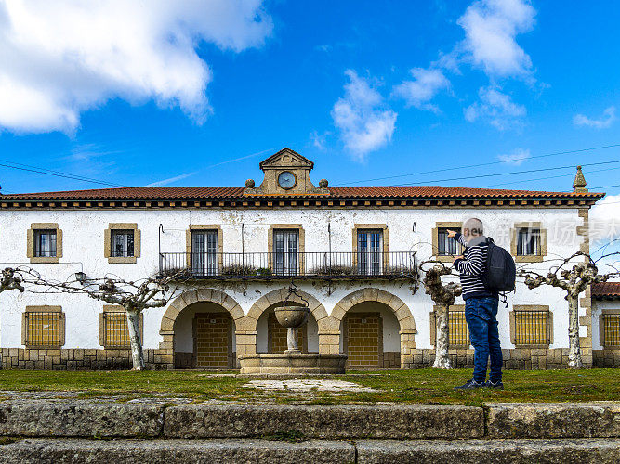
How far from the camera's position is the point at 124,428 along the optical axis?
4.40 m

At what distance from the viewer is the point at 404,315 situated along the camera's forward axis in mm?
23522

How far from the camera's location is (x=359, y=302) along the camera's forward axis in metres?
23.7

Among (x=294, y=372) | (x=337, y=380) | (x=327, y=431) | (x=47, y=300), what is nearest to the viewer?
(x=327, y=431)

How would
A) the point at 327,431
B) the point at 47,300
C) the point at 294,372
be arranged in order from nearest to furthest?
1. the point at 327,431
2. the point at 294,372
3. the point at 47,300

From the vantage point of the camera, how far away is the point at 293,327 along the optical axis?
15457 mm

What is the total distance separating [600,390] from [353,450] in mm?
2610

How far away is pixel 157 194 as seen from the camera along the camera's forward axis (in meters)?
24.7

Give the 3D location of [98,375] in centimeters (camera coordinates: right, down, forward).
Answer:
(-444, 301, 1470)

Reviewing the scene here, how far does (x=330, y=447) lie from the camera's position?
4.08 metres

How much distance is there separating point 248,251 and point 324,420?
1971cm

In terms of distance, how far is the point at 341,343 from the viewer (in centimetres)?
2479

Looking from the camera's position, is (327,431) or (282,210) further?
(282,210)

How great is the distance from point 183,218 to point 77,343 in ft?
17.8

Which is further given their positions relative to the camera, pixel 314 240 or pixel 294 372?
pixel 314 240

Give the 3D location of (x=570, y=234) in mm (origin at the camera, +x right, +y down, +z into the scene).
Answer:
(8911, 80, 24391)

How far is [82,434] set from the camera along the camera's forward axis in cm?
439

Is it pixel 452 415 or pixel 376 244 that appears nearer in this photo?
pixel 452 415

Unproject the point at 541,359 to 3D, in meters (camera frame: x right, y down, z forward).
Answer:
(7.61, 4.20, 23.39)

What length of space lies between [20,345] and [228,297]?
7016 millimetres

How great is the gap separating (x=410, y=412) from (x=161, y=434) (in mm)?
1555

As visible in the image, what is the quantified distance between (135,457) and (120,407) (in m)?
0.45

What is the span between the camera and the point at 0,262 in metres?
23.4
